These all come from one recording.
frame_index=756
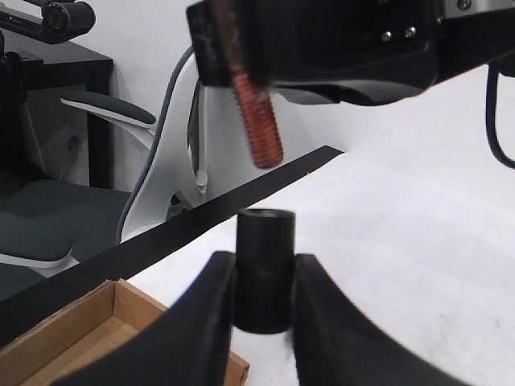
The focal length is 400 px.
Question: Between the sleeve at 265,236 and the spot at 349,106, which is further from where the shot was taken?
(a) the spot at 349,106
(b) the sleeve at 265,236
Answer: a

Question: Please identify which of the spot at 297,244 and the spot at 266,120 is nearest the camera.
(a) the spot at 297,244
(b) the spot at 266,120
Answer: b

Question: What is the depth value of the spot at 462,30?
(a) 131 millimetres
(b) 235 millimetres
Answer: a

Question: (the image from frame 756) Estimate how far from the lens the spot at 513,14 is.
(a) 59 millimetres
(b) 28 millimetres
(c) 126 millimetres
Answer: c

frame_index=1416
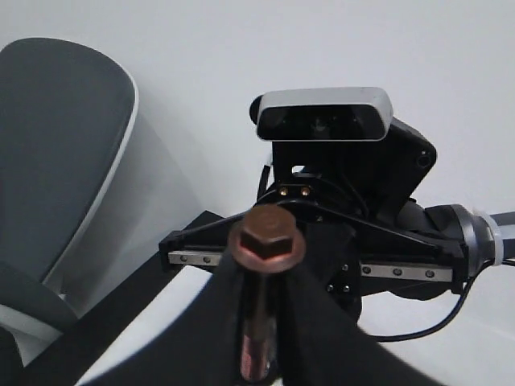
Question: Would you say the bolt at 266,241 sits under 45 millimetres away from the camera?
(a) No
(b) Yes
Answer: a

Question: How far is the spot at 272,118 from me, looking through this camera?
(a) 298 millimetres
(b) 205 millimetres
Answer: b

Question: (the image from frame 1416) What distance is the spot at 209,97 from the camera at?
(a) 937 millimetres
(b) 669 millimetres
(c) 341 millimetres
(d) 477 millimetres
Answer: b

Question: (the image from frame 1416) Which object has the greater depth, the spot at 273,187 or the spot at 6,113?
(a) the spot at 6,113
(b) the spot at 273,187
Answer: a

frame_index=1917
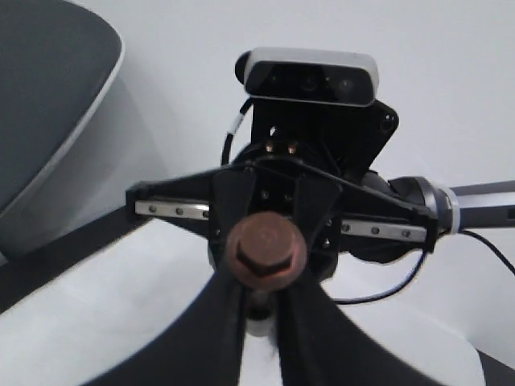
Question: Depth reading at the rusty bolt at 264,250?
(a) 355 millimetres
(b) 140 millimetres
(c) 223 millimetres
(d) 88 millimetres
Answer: d

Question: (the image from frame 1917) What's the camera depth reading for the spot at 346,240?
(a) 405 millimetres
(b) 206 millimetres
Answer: b

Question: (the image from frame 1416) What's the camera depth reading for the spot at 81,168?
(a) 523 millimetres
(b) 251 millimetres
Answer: a

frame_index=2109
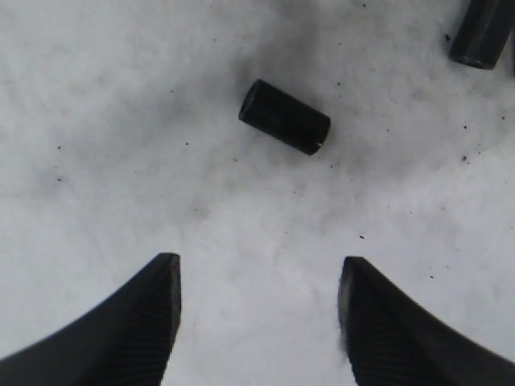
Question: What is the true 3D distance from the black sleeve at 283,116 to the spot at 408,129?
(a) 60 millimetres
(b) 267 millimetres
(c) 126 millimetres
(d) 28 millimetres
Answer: a

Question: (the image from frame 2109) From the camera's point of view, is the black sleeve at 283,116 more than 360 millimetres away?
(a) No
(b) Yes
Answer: a

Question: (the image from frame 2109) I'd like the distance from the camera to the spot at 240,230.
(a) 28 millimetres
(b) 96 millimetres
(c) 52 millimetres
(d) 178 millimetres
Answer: d

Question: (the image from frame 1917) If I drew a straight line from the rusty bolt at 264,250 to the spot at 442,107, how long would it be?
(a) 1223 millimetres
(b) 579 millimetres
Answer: b

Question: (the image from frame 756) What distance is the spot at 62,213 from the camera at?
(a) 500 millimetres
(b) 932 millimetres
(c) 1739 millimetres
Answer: b

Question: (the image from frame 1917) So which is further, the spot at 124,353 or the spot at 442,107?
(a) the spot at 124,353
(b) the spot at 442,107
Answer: b

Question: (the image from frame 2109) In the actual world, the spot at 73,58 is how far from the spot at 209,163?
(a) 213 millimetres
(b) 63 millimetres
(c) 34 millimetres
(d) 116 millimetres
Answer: b

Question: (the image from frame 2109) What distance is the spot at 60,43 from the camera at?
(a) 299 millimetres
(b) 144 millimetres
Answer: b

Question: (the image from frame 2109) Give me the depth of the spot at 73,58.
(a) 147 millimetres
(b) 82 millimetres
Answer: a

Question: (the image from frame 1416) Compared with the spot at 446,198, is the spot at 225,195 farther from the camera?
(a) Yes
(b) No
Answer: a

